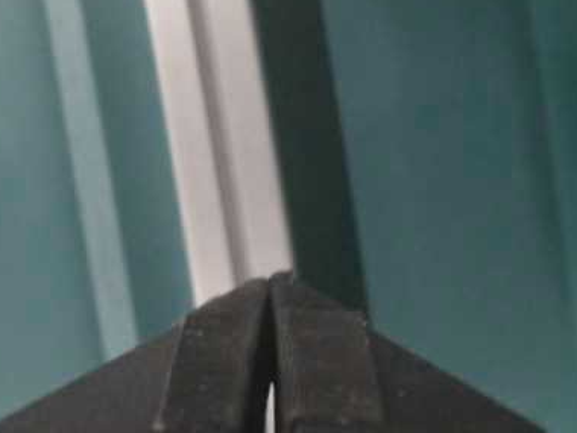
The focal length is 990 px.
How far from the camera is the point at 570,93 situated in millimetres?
336

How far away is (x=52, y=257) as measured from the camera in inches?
13.34

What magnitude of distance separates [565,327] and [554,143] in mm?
62

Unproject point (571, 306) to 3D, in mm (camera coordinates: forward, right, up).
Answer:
(336, 95, -30)

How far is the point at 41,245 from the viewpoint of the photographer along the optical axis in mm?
339

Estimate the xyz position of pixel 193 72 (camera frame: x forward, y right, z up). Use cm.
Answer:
(29.5, -2.8, 4.3)

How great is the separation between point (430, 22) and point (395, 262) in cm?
8.1

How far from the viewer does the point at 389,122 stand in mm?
337

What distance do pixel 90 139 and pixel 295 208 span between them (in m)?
0.074

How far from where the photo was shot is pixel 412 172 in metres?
0.337

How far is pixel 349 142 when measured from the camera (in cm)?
33.7

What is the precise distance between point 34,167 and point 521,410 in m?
0.187

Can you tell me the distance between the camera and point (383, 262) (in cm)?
33.6

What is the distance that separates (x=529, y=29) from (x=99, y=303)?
0.171 m

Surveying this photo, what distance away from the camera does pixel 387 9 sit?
33.6 cm

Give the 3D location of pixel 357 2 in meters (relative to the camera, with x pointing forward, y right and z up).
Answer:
(0.336, 0.023, 0.071)

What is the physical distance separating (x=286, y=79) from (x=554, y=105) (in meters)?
0.090

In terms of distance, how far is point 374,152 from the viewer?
0.337 m
